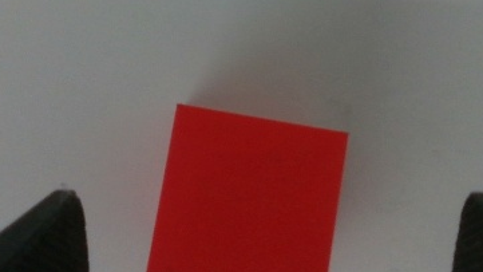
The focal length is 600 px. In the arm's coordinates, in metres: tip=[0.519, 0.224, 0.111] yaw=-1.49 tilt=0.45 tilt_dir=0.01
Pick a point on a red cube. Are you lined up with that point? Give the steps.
Red cube: at (246, 205)
Where the gripper would land: (253, 208)
Gap right in the image ≈ -0.002 m
Gap up in the image ≈ 0.001 m
Image right, in the arm's axes = (cos(yaw), sin(yaw)) = (cos(-1.49), sin(-1.49)) = (0.081, -0.997)
Image up, in the arm's axes = (-sin(yaw), cos(yaw)) = (0.997, 0.081)
Move = gap right × image right + gap up × image up = -0.002 × (0.081, -0.997) + 0.001 × (0.997, 0.081) = (0.001, 0.002) m
Goal = tip + move = (0.519, 0.224) + (0.001, 0.002) = (0.520, 0.226) m
Distance to move = √(0.001² + 0.002²) = 0.002 m
Lined up (within 0.02 m)? 0.002 < 0.02, so yes
